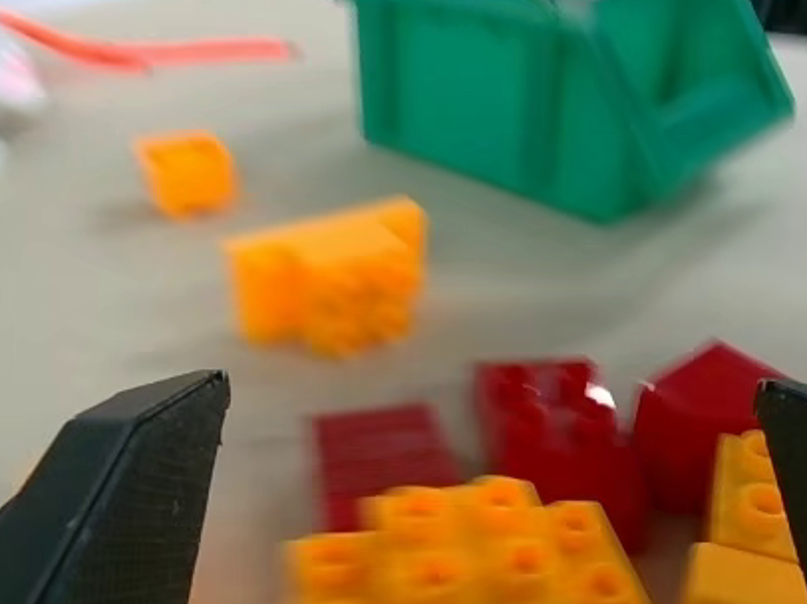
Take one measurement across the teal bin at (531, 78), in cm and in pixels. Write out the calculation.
Physical span ≈ 18.3 cm
Opposite edges: (359, 54), (788, 116)
Span in the image = √((788 - 359)² + (116 - 54)²) = 433 px
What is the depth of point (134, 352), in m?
0.23
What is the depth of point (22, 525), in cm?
6.3
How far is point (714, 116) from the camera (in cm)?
29.6
